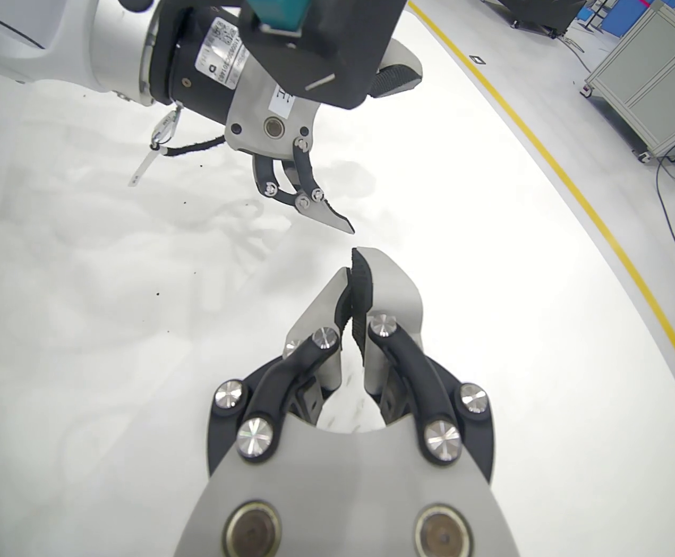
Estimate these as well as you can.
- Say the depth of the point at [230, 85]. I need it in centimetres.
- 13.6 centimetres
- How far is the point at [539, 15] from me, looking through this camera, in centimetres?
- 227.8 centimetres
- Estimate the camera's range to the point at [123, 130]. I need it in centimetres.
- 25.0 centimetres
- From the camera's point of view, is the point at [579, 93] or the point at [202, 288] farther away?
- the point at [579, 93]
